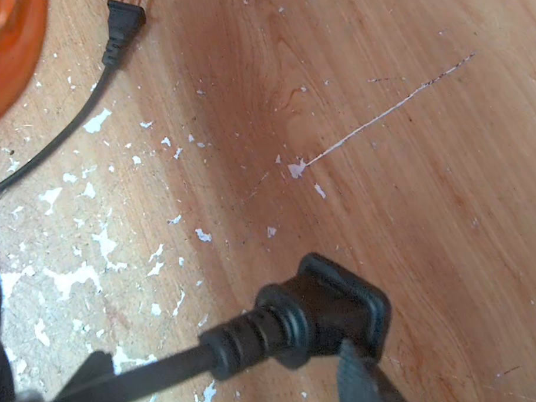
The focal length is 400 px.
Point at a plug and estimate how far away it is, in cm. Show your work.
Position in the image: (124, 14)
Edge pixels: (122, 58), (127, 3)
Apparent span = √((127 − 122)² + (58 − 3)²) = 55 px
Physical span ≈ 3.7 cm
Depth = focal length × physical span ÷ apparent span = 400 × 3.7 ÷ 55 = 26.9 cm
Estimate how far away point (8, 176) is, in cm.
25.5
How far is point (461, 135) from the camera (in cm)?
29.3
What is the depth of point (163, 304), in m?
0.241
